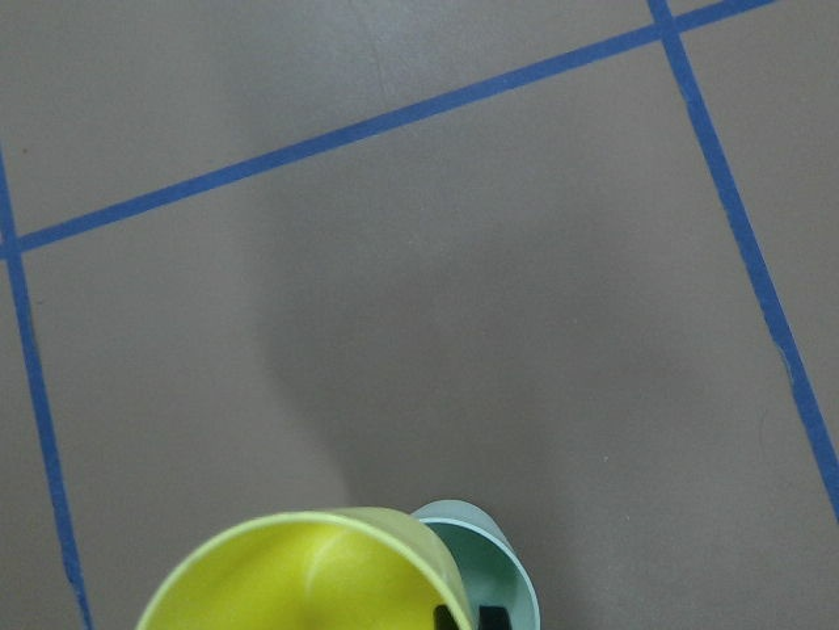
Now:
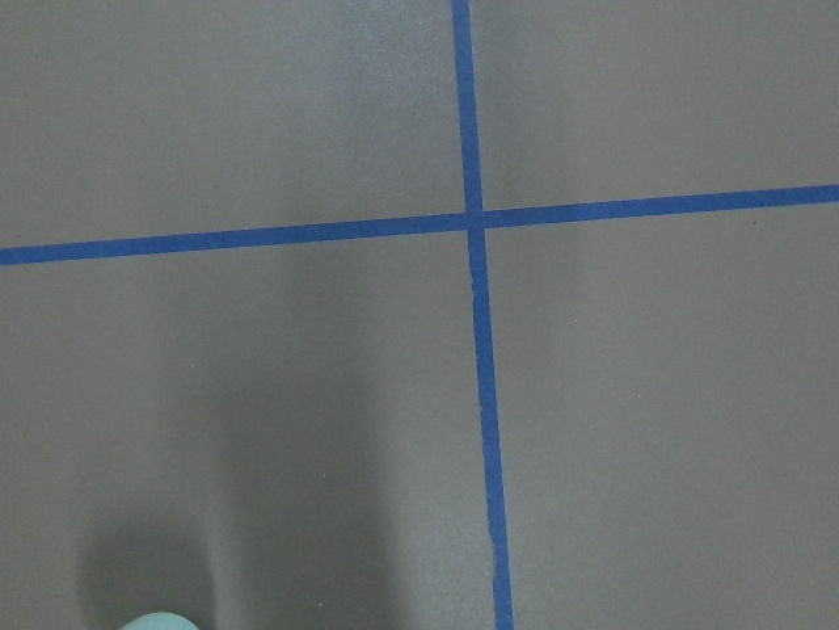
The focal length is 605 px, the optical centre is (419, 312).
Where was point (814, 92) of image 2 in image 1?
out of view
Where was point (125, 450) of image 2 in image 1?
[373, 347]
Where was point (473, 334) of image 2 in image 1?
[703, 147]
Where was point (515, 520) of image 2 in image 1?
[803, 325]
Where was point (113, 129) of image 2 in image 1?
[295, 46]
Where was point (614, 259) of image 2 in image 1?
[829, 38]
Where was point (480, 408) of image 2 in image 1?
[731, 220]
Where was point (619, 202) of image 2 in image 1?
out of view
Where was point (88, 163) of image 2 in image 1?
[278, 83]
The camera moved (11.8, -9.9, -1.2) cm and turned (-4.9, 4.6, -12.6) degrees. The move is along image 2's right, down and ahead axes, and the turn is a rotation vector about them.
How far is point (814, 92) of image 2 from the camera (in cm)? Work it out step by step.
Match in image 1: out of view, so can't triangulate
Depth by eye ≈ 35.2 cm
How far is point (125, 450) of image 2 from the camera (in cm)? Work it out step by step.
Match in image 1: (373, 347)
Lens distortion: small
With the camera's turn undone = (373, 347) rotated by (4.9, -4.6, 12.6) degrees = (323, 279)
Parallax in x = 323 - 125 = 198 px
Pixels from centre = 323 - 419 = -96 px
Depth = (focal length · move right - pixels from centre · move ahead) / parallax = (605 · 11.8 - (-96) · (-1.2)) / 198 = (7139 - 115.2) / 198 = 7023.8 / 198 = 35.5 cm
